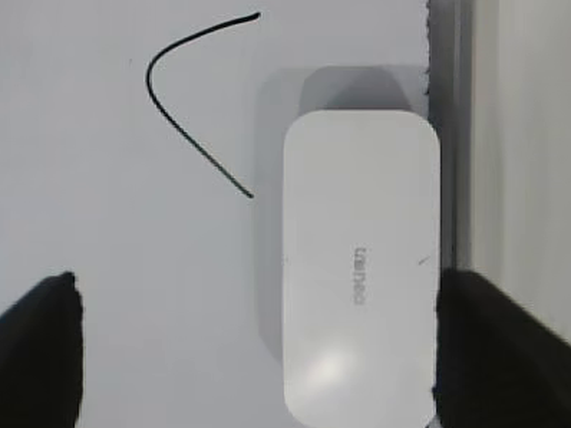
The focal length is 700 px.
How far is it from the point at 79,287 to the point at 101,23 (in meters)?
0.122

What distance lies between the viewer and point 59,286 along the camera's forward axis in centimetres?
11.0

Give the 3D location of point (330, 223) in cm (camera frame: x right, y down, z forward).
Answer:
(1.8, 0.4, 28.5)

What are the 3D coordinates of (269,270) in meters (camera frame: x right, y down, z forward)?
(-0.007, 0.025, 0.317)

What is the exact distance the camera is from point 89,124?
0.317 meters

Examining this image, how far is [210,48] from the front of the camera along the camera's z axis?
304 millimetres

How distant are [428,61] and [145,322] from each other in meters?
0.173

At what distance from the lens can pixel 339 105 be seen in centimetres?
30.2

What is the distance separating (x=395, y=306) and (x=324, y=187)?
5.5cm

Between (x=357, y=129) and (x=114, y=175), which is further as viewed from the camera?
(x=114, y=175)

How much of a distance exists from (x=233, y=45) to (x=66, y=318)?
21.1 centimetres

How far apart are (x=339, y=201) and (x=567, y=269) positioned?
0.104m

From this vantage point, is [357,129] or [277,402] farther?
[277,402]

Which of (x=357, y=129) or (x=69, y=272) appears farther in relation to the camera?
(x=69, y=272)

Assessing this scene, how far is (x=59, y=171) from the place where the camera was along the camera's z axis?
0.322m

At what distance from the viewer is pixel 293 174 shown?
284mm

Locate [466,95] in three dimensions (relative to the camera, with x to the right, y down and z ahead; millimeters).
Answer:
(76, -50, 298)

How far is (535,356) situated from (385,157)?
193 mm

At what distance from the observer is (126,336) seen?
33.1cm

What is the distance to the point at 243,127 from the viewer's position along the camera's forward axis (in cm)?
30.8

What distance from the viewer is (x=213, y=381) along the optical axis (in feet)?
1.078
